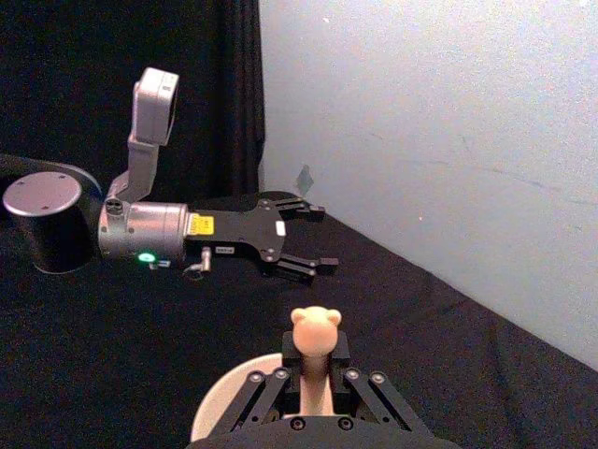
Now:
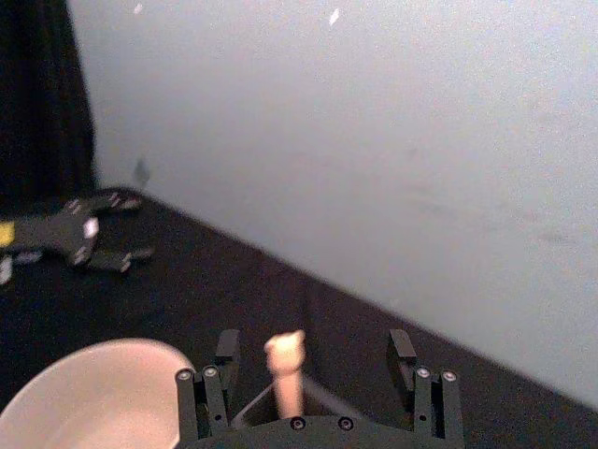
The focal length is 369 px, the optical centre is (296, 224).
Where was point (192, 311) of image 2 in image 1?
[359, 331]
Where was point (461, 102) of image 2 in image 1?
out of view
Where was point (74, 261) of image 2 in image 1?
[264, 260]
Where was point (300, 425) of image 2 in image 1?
on the gripper
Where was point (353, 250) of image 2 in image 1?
[564, 292]
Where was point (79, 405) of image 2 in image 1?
hidden
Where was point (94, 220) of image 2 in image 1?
[282, 222]
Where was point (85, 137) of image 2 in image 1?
[256, 144]
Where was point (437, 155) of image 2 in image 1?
out of view
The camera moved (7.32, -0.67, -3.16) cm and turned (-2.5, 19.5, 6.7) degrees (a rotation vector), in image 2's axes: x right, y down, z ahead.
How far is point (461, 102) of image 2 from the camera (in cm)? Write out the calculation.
Same point in image 1: out of view, so can't triangulate
Depth ≈ 38.5 cm
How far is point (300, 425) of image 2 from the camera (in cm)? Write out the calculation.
Same point in image 1: it moves with the camera, so can't triangulate
Depth ≈ 9.9 cm
